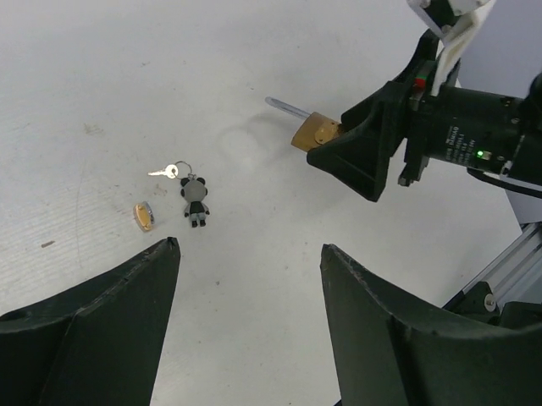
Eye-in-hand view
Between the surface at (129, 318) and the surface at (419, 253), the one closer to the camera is the surface at (129, 318).
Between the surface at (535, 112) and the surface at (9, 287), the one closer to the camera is the surface at (535, 112).
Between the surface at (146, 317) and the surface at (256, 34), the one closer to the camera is the surface at (146, 317).
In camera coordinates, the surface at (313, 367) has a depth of 47.6 centimeters.
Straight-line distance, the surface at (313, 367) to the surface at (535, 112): 38.1 centimeters.
